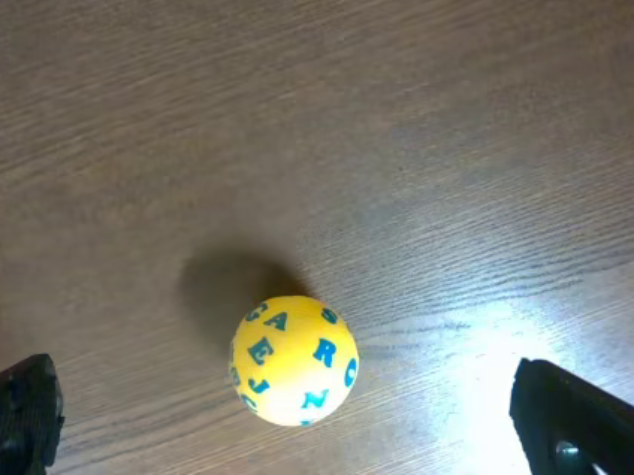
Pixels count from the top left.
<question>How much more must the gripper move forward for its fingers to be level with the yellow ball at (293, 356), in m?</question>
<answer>About 0.105 m, forward only.</answer>
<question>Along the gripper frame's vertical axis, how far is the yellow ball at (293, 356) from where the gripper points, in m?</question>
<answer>You'd move 0.088 m down.</answer>
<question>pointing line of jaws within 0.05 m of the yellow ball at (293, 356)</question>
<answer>No</answer>
